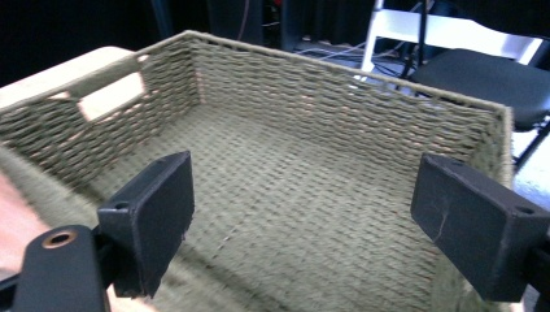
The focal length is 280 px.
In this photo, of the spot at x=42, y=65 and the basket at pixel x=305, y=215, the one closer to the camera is the basket at pixel x=305, y=215.
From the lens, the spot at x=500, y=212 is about 6.2 centimetres away.
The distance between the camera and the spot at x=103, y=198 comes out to 31.6 centimetres.
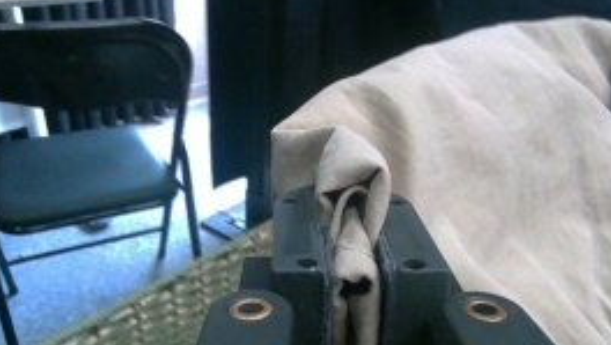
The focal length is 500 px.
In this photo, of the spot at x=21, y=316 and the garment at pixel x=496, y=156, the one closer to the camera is the garment at pixel x=496, y=156.
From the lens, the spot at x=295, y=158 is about 12.3 centimetres away.
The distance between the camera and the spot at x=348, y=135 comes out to 11.3 centimetres.
